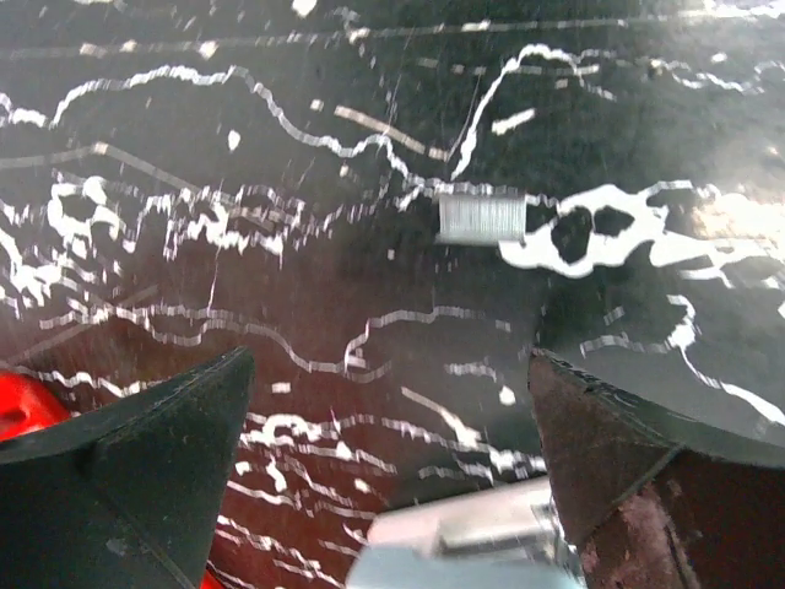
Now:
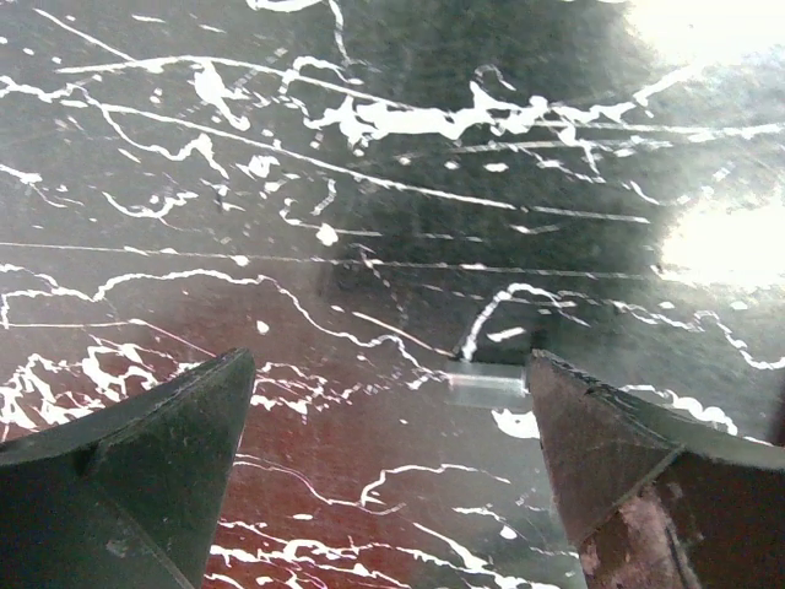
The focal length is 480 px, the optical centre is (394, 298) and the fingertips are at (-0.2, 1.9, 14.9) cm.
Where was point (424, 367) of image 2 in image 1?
[416, 176]
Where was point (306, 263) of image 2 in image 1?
[279, 46]
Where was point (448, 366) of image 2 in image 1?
[442, 172]
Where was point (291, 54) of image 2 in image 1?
out of view
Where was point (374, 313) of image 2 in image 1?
[359, 106]
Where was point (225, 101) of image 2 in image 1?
out of view
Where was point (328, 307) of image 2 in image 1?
[307, 104]
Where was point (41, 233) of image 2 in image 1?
out of view
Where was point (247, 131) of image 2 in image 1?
out of view
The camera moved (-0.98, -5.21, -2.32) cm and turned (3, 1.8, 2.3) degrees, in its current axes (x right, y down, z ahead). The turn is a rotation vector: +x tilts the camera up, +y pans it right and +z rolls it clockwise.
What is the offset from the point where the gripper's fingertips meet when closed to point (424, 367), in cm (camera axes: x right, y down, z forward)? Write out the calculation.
Match in image 1: (416, 176)
Lens distortion: small
Without the rotation = (416, 176) rotated by (-3, -1.8, -2.3) degrees = (396, 202)
Shift in y = 202 - 367 = -165 px
Pixels from centre = 202 - 298 = -96 px
Depth = (focal length · move down - pixels from centre · move ahead) / shift = (480 · (-5.21) - (-96) · (-2.32)) / (-165) = (-2500.8 - 222.72) / (-165) = -2723.52 / (-165) = 16.5 cm
Right of the camera = (x - centre x) · depth / focal length = (424 - 394) · 16.5 / 480 = 1.0 cm
Down from the camera = (y - centre y) · depth / focal length = (367 - 298) · 16.5 / 480 = 2.4 cm
From the fingertips = (right, down, depth) - fingertips = (1.0, 2.4, 16.5) - (-0.2, 1.9, 14.9) = (1.2, 0.5, 1.6) cm
Is that point where the fingertips would close? maybe
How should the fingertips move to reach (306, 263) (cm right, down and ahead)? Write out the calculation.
Match in image 1: (279, 46)
Lens distortion: small
Without the rotation = (279, 46) rotated by (-3, -1.8, -2.3) degrees = (257, 80)
Shift in y = 80 - 263 = -183 px
Pixels from centre = 80 - 298 = -218 px
Depth = (focal length · move down - pixels from centre · move ahead) / shift = (480 · (-5.21) - (-218) · (-2.32)) / (-183) = (-2500.8 - 505.76) / (-183) = -3006.56 / (-183) = 16.4 cm
Right of the camera = (x - centre x) · depth / focal length = (306 - 394) · 16.4 / 480 = -3.0 cm
Down from the camera = (y - centre y) · depth / focal length = (263 - 298) · 16.4 / 480 = -1.2 cm
From the fingertips = (right, down, depth) - fingertips = (-3.0, -1.2, 16.4) - (-0.2, 1.9, 14.9) = (-2.8, -3.1, 1.5) cm
Is that point where the fingertips would close? no
